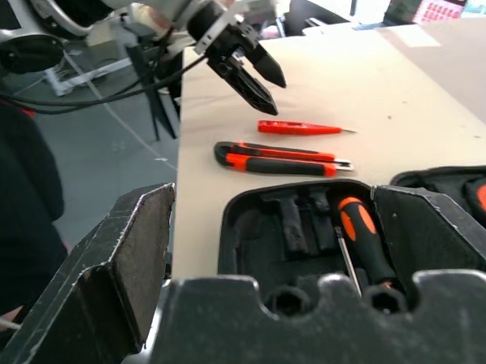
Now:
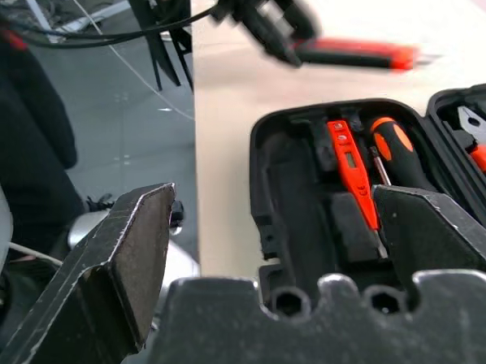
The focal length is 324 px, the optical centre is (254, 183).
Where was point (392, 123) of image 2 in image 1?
[358, 204]
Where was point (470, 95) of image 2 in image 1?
[428, 177]
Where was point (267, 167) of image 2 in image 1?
[237, 245]
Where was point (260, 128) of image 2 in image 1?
[233, 207]
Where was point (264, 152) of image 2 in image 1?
[235, 230]
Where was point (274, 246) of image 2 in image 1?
hidden
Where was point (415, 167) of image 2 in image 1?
[375, 249]
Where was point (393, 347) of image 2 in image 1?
on the gripper
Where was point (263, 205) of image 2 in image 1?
hidden
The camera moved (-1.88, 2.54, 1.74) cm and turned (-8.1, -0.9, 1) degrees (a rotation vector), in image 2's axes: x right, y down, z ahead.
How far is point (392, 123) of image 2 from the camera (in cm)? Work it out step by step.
Match in image 1: (358, 204)
Lens distortion: small
With the camera's turn undone = (358, 204) rotated by (8.1, 0.9, -1) degrees = (364, 156)
Shift in y = 156 - 123 = 33 px
Pixels from centre = 156 - 183 = -27 px
Depth = (focal length * move down - pixels from centre * move ahead) / shift = (324 * 2.54 - (-27) * 1.74) / 33 = (822.96 - (-46.98)) / 33 = 869.94 / 33 = 26.4 cm
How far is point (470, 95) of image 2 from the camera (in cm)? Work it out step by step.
Match in image 1: (428, 177)
Lens distortion: small
With the camera's turn undone = (428, 177) rotated by (8.1, 0.9, -1) degrees = (436, 127)
Shift in x = 436 - 470 = -34 px
Pixels from centre = 436 - 254 = 182 px
Depth = (focal length * move right - pixels from centre * move ahead) / shift = (324 * (-1.88) - 182 * 1.74) / (-34) = (-609.12 - 316.68) / (-34) = -925.8 / (-34) = 27.2 cm
